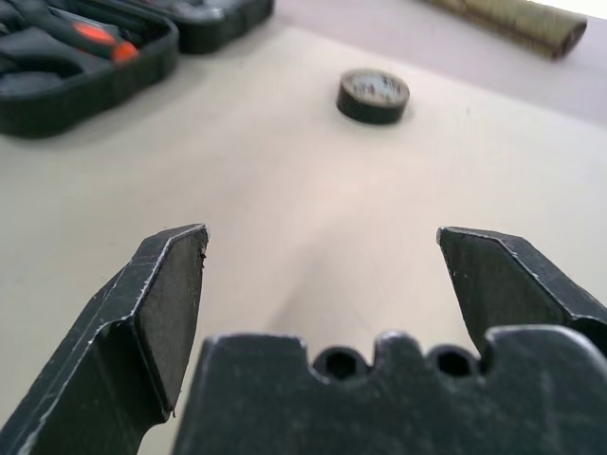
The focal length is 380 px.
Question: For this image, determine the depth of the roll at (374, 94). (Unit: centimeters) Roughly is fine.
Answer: approximately 27 centimeters

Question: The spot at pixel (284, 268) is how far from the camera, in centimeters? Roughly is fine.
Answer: approximately 16 centimeters

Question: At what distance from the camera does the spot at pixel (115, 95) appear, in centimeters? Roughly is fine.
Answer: approximately 23 centimeters

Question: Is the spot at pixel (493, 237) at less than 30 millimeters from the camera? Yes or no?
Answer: no

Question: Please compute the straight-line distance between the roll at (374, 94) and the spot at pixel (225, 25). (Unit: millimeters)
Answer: approximately 134 millimeters

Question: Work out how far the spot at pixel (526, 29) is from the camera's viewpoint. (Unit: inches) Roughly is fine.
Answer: approximately 16 inches

